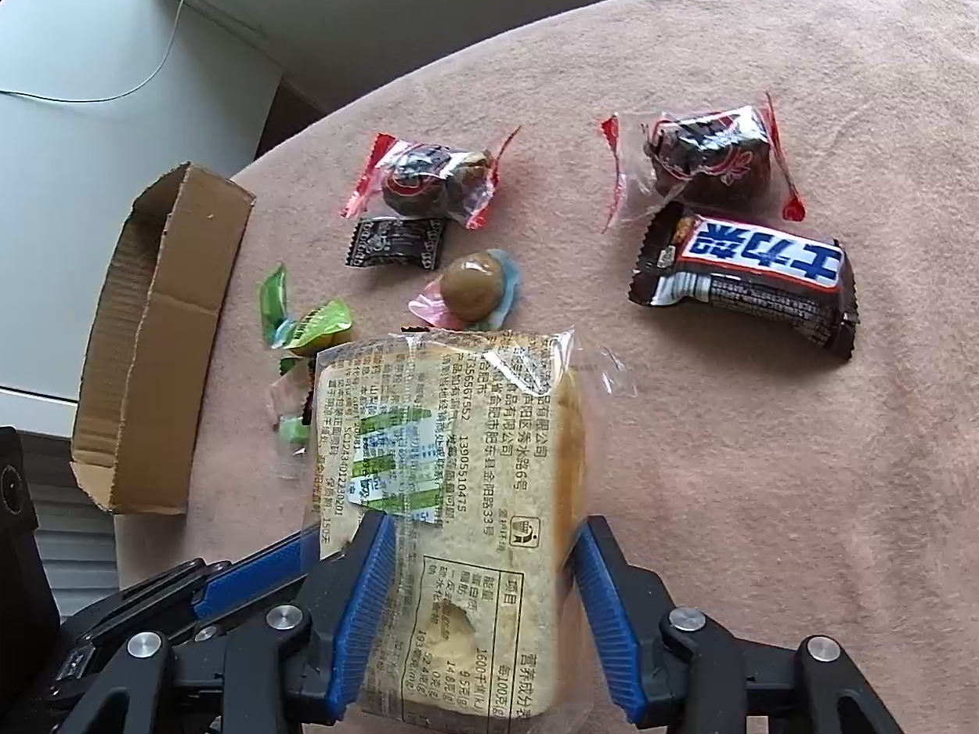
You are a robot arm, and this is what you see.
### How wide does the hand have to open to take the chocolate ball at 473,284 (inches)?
Approximately 1.0 in.

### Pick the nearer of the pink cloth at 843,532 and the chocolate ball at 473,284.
The pink cloth.

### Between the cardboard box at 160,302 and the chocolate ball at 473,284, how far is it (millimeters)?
Approximately 220 mm.

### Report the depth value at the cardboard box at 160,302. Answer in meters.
Approximately 0.261 m.

